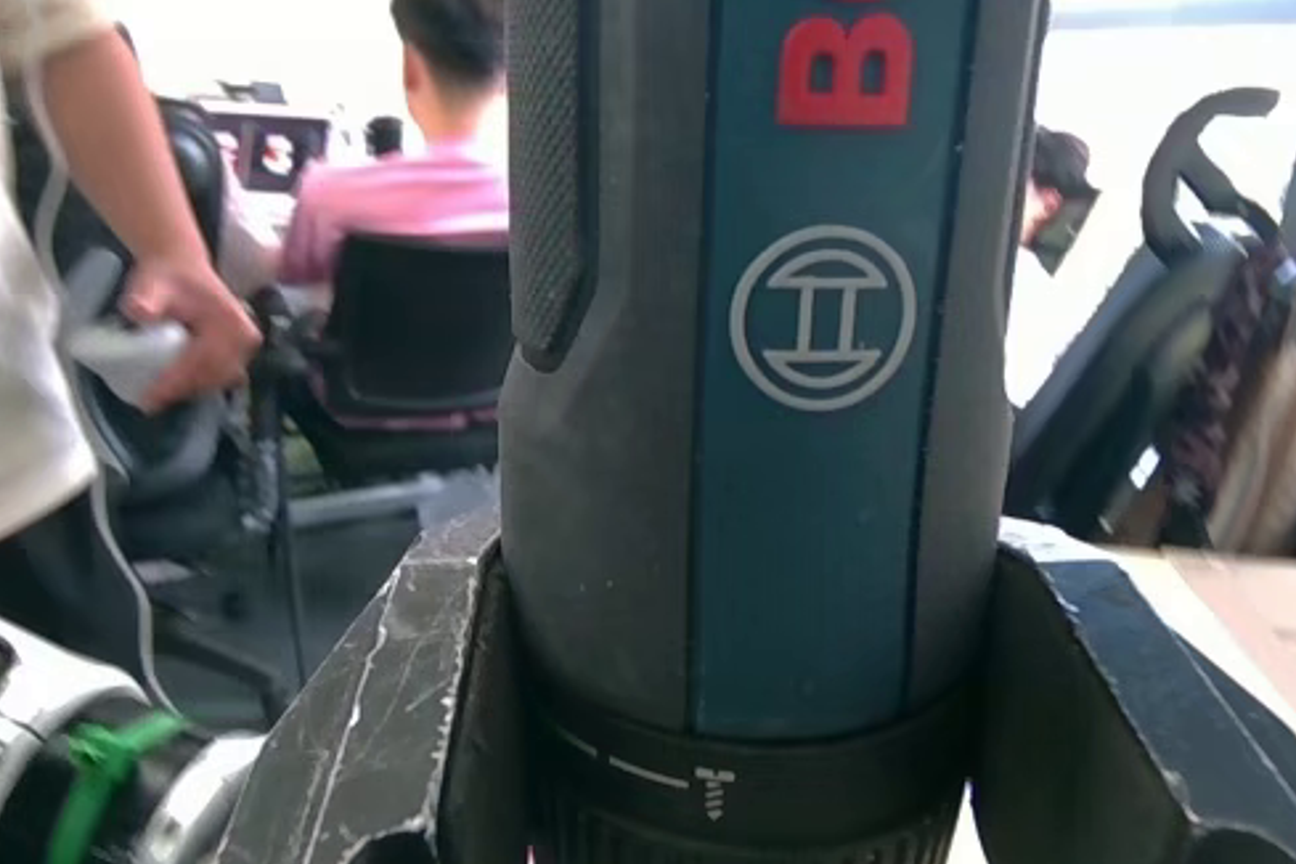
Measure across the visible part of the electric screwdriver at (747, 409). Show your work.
Actual size: about 3.4 cm
Edge pixels: (502, 407), (1008, 412)
Apparent size = sqrt((1008 - 502)^2 + (412 - 407)^2) = 506 px
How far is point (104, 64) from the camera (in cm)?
74.9
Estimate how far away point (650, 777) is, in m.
0.07
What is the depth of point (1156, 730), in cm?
6.2
